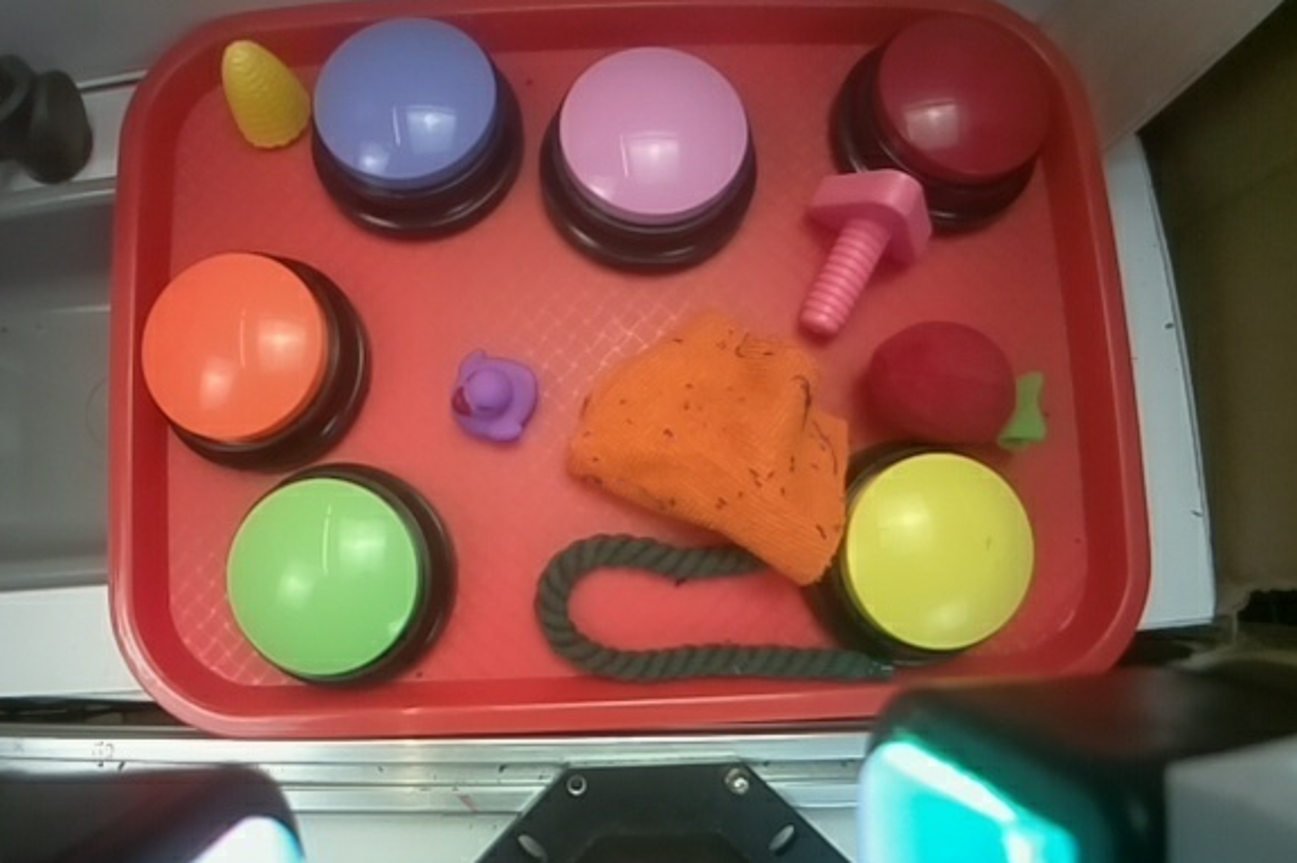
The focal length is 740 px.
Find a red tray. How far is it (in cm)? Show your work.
Position in the image: (500, 286)
Edges: (113, 373), (1126, 349)
Size in the image = √((1126 - 113)² + (373 - 349)²) = 1013 px
Actual size ≈ 40.4 cm
Distance from the camera = focal length × actual size / size in the image = 740 × 40.4 / 1013 = 29.5 cm
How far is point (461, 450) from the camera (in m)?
0.29
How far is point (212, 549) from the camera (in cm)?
29.1
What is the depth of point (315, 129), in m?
0.27
